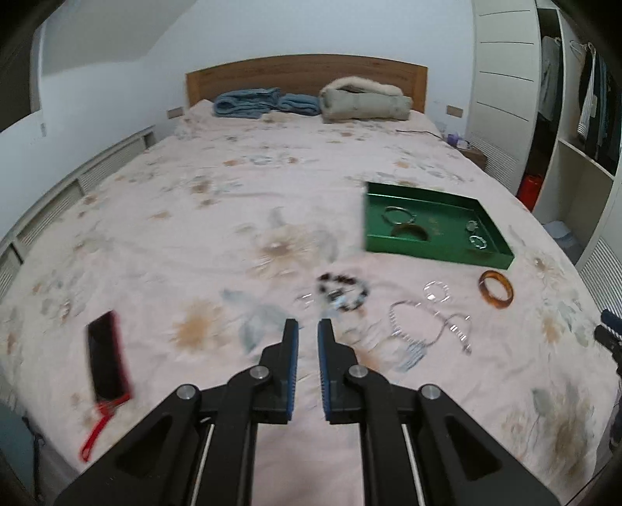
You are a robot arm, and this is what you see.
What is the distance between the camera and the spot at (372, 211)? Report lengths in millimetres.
It's about 479 mm away.

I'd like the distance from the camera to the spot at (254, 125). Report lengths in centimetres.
Depth: 119.6 cm.

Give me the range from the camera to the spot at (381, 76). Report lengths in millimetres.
Approximately 1295 mm.

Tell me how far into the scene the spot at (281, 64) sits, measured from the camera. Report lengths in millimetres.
Roughly 1281 mm from the viewpoint.

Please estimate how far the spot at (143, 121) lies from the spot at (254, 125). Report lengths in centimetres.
About 123.0 cm apart.

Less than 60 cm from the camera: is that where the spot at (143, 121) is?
No.

